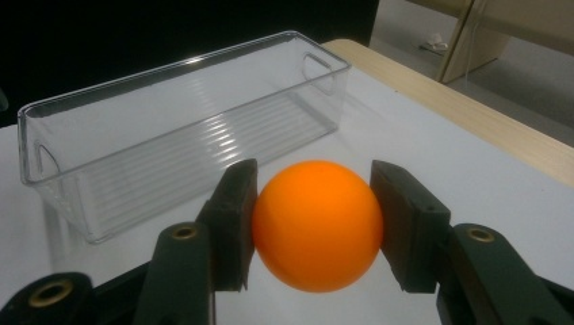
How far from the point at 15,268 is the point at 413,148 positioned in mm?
343

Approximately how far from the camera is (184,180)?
0.791 ft

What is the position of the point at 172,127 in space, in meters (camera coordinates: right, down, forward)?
(-0.118, -0.036, 0.306)

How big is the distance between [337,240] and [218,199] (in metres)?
0.03

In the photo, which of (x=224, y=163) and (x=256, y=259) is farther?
(x=224, y=163)

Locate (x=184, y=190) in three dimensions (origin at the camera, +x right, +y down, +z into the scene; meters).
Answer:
(-0.086, 0.024, 0.248)

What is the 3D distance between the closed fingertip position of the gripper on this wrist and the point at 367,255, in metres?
0.04

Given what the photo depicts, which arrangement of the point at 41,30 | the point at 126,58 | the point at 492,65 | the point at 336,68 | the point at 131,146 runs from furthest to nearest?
the point at 492,65, the point at 126,58, the point at 41,30, the point at 336,68, the point at 131,146

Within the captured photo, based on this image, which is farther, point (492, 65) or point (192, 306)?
point (492, 65)

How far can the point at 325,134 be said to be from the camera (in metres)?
0.31

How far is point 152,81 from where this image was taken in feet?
0.87

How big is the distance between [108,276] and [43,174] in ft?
0.28

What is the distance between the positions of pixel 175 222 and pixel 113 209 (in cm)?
4.6

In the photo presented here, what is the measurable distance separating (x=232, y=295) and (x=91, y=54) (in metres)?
0.94

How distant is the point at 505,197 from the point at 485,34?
1.71 metres

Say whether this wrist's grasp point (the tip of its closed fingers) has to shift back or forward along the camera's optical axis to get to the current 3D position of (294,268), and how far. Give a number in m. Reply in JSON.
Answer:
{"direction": "back", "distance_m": 0.038}

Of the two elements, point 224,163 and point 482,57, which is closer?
point 224,163

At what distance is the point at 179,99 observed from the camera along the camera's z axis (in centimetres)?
29.0

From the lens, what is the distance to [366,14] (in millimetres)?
1213

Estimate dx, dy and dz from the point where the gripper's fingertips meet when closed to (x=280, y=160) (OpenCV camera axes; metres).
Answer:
(-0.014, -0.008, 0.170)

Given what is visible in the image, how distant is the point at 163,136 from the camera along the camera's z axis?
20.1 cm

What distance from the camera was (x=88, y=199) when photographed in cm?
19.8

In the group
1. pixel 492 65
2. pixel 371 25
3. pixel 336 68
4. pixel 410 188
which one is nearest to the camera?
pixel 410 188

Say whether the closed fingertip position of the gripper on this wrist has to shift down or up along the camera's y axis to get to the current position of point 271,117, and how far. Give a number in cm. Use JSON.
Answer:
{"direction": "up", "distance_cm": 4.5}

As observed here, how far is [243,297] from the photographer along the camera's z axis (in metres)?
0.20

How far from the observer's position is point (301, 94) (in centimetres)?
25.0

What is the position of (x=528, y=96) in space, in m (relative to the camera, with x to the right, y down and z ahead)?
(1.287, -0.348, 1.552)
